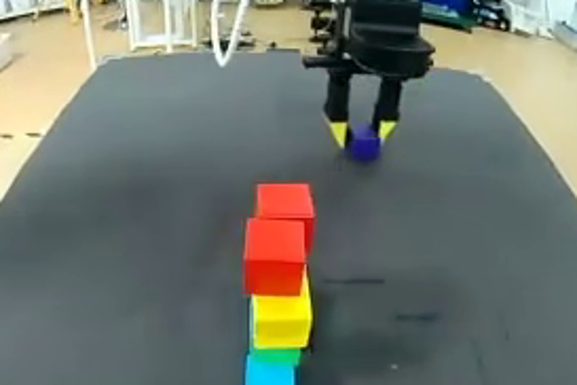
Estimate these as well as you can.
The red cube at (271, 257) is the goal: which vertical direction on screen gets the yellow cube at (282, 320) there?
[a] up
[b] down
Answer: a
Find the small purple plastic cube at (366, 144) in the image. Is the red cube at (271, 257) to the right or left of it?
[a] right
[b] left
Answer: b
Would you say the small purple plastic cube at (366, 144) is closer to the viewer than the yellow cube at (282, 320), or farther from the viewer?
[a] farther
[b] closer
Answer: a
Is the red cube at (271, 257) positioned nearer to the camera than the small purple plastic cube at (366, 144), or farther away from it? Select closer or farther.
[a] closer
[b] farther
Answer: a
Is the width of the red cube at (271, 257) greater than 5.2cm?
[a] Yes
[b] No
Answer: b
